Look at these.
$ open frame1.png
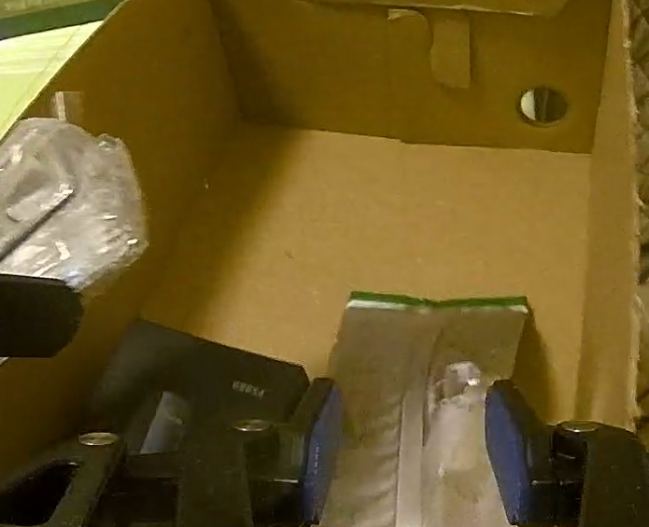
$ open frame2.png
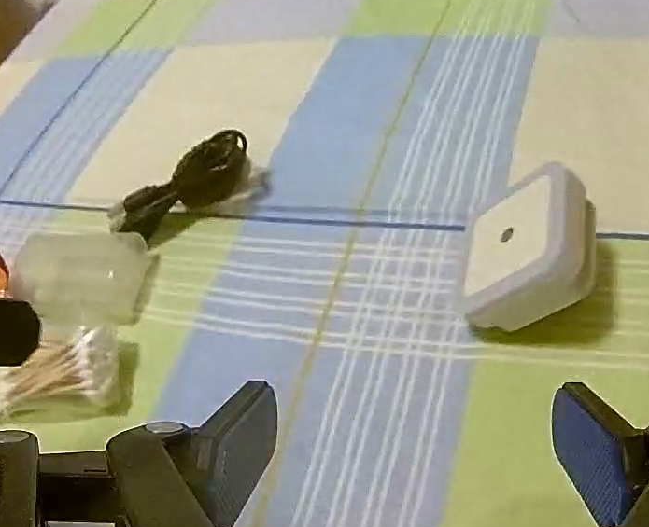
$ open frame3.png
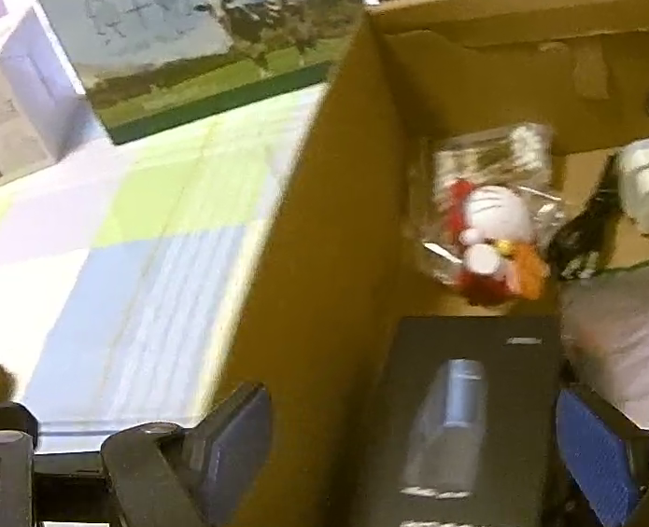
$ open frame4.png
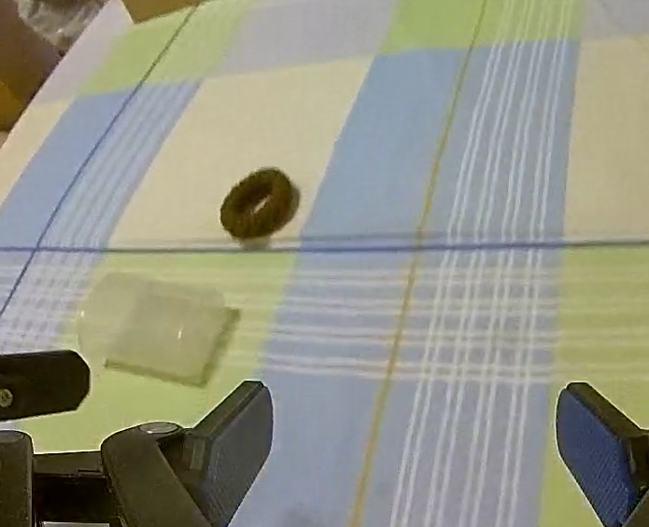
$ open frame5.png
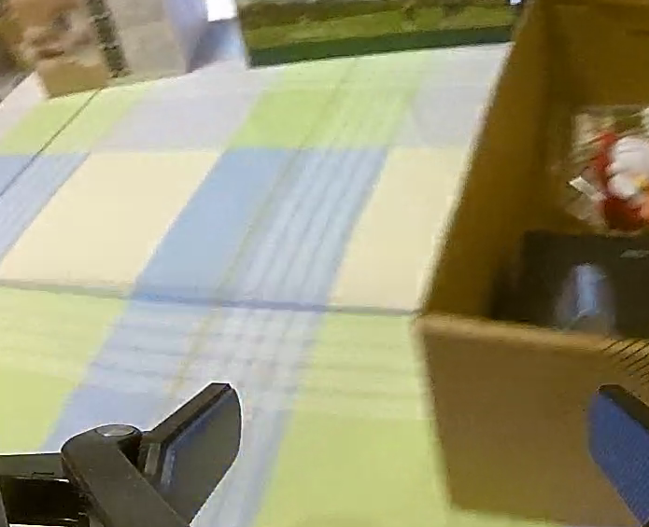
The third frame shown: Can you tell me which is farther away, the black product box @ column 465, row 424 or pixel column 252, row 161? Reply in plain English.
The more distant is pixel column 252, row 161.
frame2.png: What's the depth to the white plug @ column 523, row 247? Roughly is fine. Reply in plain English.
I'd estimate 28 centimeters.
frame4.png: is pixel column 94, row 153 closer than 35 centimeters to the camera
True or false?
false
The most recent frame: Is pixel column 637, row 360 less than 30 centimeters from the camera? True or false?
true
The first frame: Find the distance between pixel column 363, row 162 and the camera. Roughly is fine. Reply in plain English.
38 centimeters, roughly.
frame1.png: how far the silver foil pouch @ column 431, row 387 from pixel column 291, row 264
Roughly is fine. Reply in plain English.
I'd say 13 centimeters.
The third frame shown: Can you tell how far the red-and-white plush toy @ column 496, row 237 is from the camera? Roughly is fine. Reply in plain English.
That's 33 centimeters.
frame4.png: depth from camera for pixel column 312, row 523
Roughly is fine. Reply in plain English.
About 28 centimeters.
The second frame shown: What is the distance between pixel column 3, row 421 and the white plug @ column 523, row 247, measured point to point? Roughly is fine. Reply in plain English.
It's about 28 centimeters.
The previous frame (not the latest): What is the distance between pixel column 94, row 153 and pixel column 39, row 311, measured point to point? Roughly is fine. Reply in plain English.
About 15 centimeters, straight-line.
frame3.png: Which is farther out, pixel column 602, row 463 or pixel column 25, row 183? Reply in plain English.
That's pixel column 25, row 183.
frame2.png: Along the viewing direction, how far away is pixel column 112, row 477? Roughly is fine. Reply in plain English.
Around 9 centimeters.
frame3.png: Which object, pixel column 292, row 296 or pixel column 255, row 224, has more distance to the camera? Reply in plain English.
That's pixel column 255, row 224.
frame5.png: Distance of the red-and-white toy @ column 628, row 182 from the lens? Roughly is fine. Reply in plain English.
Its depth is about 36 centimeters.
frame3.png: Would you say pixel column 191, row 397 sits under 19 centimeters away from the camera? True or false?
false
